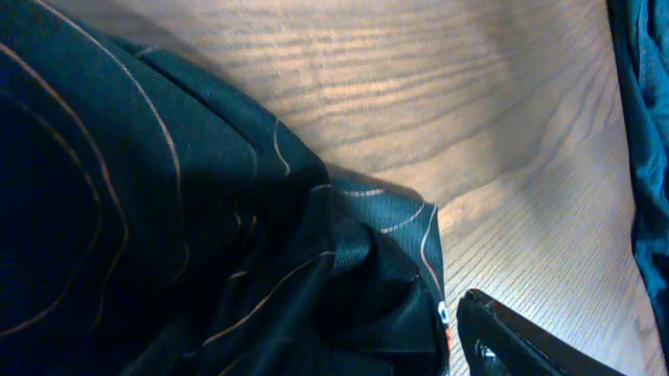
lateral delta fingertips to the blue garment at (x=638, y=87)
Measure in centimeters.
31.4 centimeters right, more or less.
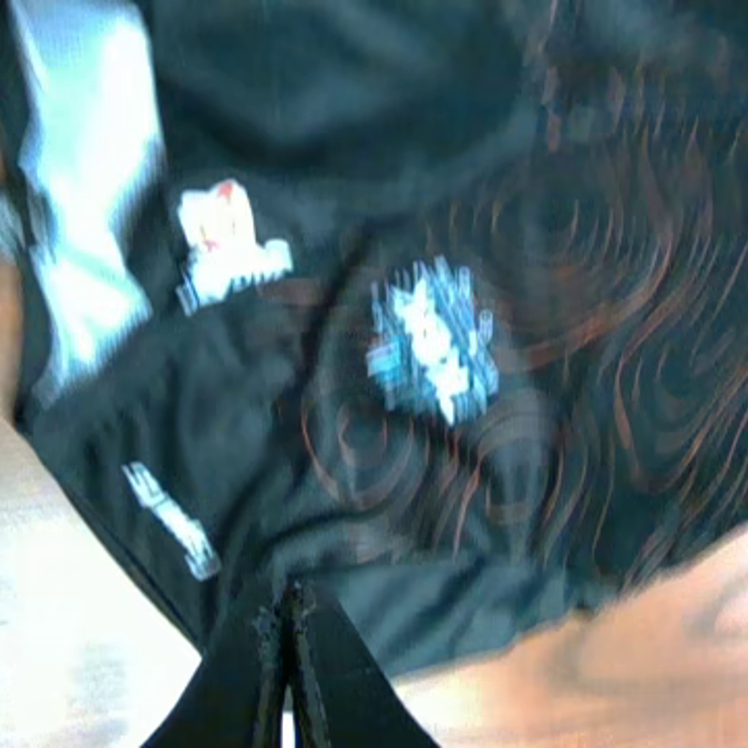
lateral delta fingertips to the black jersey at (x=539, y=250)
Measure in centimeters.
12.5 centimeters right, more or less.
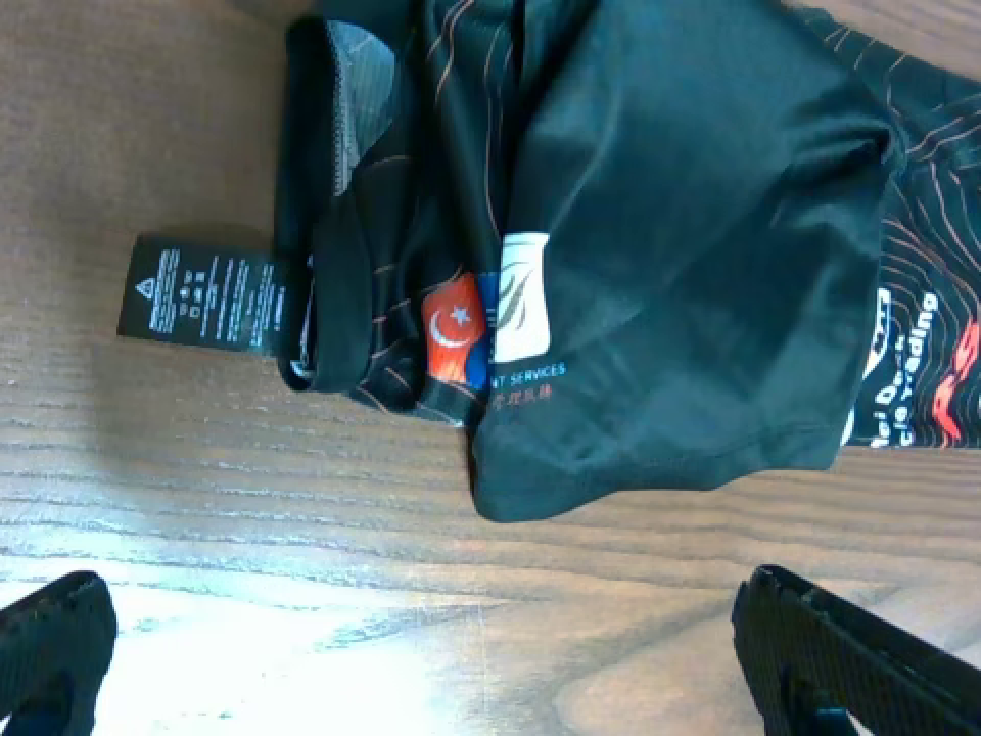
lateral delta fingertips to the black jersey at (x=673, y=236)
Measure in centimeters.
8.5 centimeters right, more or less.
